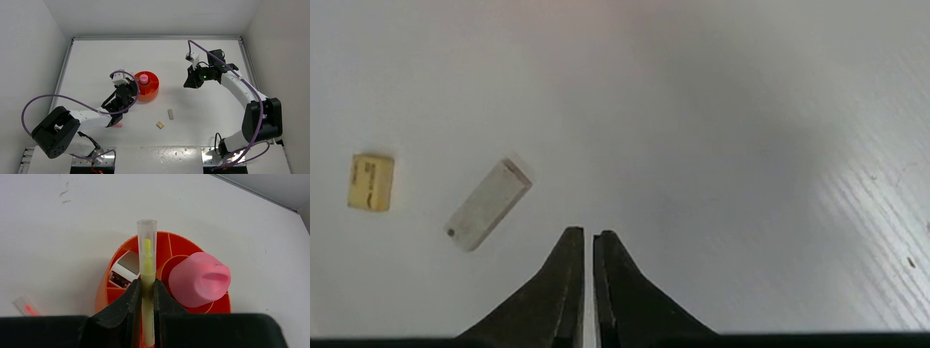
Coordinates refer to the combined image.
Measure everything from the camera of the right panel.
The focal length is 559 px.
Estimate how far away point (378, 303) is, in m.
0.340
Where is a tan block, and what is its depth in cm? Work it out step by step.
Location: (372, 181)
Endpoints: (368, 211), (374, 155)
Apparent span = √((374 - 368)² + (211 - 155)²) = 56 px
True span ≈ 3.4 cm
Depth = focal length × true span / apparent span = 559 × 3.4 / 56 = 33.9 cm
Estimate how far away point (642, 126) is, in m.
0.285
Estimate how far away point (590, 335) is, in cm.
10.8
